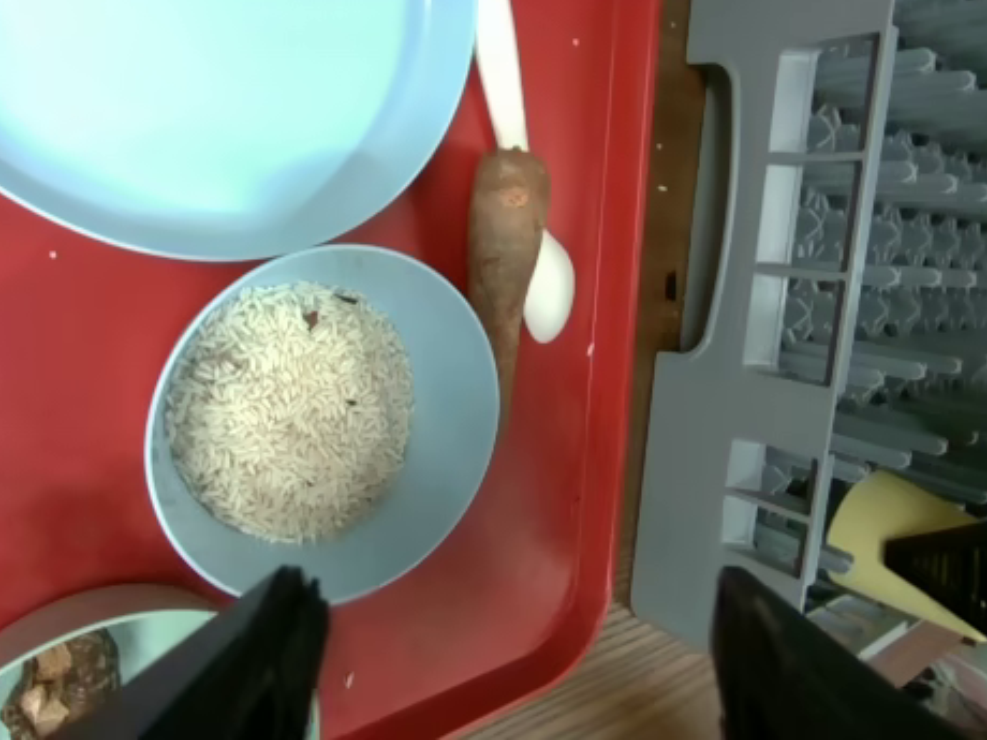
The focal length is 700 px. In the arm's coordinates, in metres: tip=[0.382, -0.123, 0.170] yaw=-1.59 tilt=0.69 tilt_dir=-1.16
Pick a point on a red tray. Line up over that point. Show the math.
Red tray: at (5, 318)
Going straight down, the gripper lands at: (205, 380)
Error right in the image ≈ -0.051 m
Error up in the image ≈ 0.023 m
Image right, in the arm's axes = (cos(yaw), sin(yaw)) = (cos(-1.59), sin(-1.59)) = (-0.019, -1.000)
Image up, in the arm's axes = (-sin(yaw), cos(yaw)) = (1.000, -0.019)
Move = error right · image right + error up · image up = -0.051 · (-0.019, -1.000) + 0.023 · (1.000, -0.019) = (0.024, 0.051) m
New position = tip + move = (0.382, -0.123) + (0.024, 0.051) = (0.406, -0.072) m
Length of the move = √(0.024² + 0.051²) = 0.056 m
Lined up already (within 0.02 m)? 0.056 ≥ 0.02, so no
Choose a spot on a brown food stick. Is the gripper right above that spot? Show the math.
Brown food stick: at (509, 202)
Going straight down, the gripper lands at: (205, 380)
Error right in the image ≈ 0.109 m
Error up in the image ≈ 0.059 m
Image right, in the arm's axes = (cos(yaw), sin(yaw)) = (cos(-1.59), sin(-1.59)) = (-0.019, -1.000)
Image up, in the arm's axes = (-sin(yaw), cos(yaw)) = (1.000, -0.019)
Move = error right · image right + error up · image up = 0.109 · (-0.019, -1.000) + 0.059 · (1.000, -0.019) = (0.057, -0.110) m
New position = tip + move = (0.382, -0.123) + (0.057, -0.110) = (0.439, -0.233) m
Length of the move = √(0.057² + (-0.110)²) = 0.124 m
Lined up (within 0.02 m)? 0.124 ≥ 0.02, so no
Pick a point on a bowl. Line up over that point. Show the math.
Bowl: at (372, 554)
Going straight down, the gripper lands at: (205, 380)
Error right in the image ≈ 0.047 m
Error up in the image ≈ -0.066 m
Image right, in the arm's axes = (cos(yaw), sin(yaw)) = (cos(-1.59), sin(-1.59)) = (-0.019, -1.000)
Image up, in the arm's axes = (-sin(yaw), cos(yaw)) = (1.000, -0.019)
Move = error right · image right + error up · image up = 0.047 · (-0.019, -1.000) + (-0.066) · (1.000, -0.019) = (-0.067, -0.046) m
New position = tip + move = (0.382, -0.123) + (-0.067, -0.046) = (0.315, -0.169) m
Length of the move = √((-0.067)² + (-0.046)²) = 0.081 m
Lined up already (within 0.02 m)? 0.081 ≥ 0.02, so no
